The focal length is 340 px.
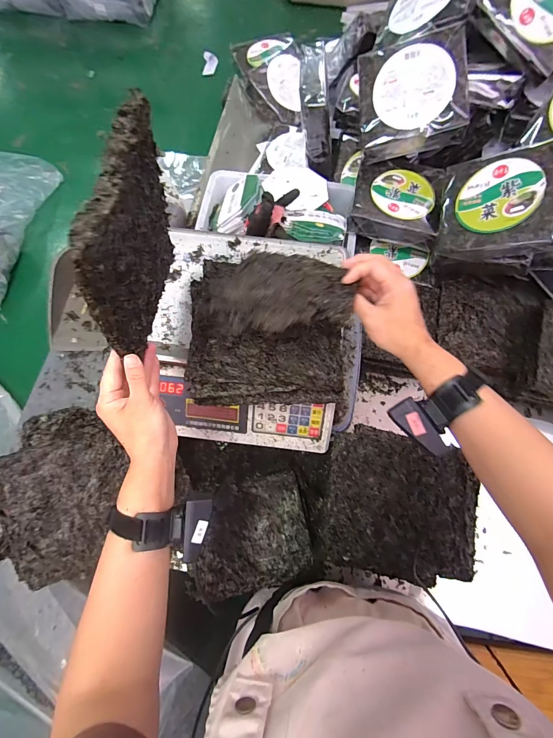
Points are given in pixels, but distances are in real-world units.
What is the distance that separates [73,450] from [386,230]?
2.430ft

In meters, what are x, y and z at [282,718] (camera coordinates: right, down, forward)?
(0.004, 0.239, 0.217)

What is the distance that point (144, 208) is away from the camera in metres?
0.333

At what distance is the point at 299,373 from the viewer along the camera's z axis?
421 millimetres

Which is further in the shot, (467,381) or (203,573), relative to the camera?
(203,573)

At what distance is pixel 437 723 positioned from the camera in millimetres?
200

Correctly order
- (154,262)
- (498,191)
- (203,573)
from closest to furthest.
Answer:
(154,262) → (203,573) → (498,191)

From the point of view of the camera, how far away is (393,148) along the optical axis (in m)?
0.755

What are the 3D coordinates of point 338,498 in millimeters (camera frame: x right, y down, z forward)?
(90, 189, 475)

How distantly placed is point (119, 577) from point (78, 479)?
0.237 meters

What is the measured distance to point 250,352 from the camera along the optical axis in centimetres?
43.7

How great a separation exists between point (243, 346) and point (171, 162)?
79.07 inches

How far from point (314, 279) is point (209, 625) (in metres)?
0.849

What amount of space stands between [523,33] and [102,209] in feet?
2.923

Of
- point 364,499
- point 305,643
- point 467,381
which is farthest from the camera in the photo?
point 364,499

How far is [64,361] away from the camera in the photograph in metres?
0.732

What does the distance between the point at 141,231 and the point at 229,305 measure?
0.355ft

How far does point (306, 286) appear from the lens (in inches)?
14.97

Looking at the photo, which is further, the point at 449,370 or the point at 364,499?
the point at 364,499

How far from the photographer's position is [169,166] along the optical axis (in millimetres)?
1967

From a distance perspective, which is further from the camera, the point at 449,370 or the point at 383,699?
the point at 449,370

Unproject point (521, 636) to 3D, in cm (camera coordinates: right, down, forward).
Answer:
(44.5, 48.9, 57.9)

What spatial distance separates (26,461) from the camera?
47.7cm
